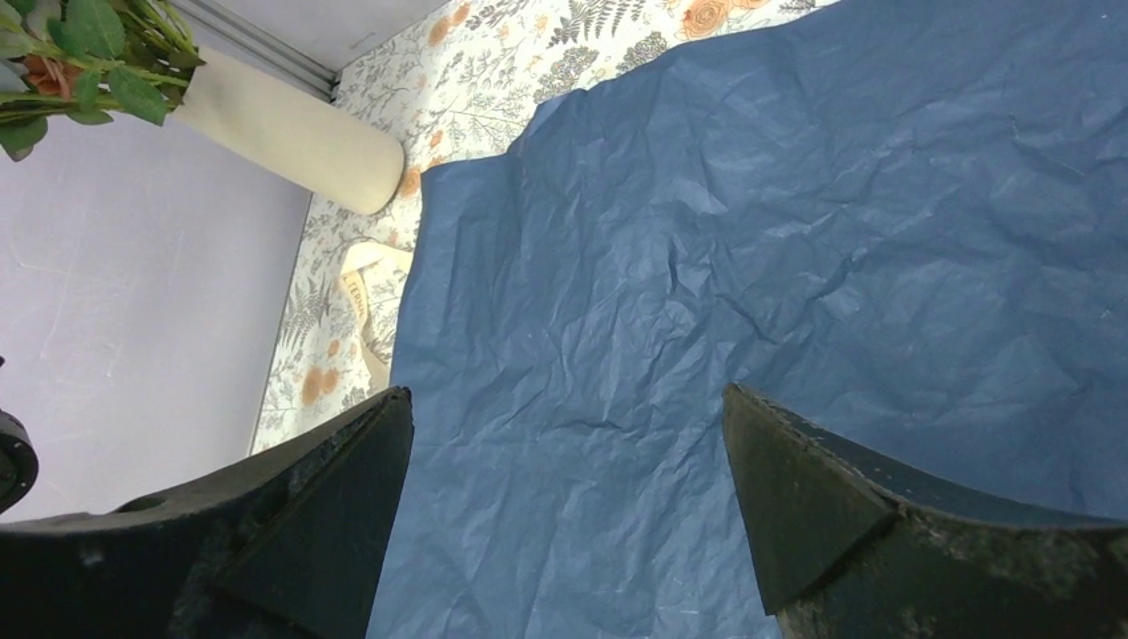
required jaw opening for the vase at (260, 119) - 84 mm.
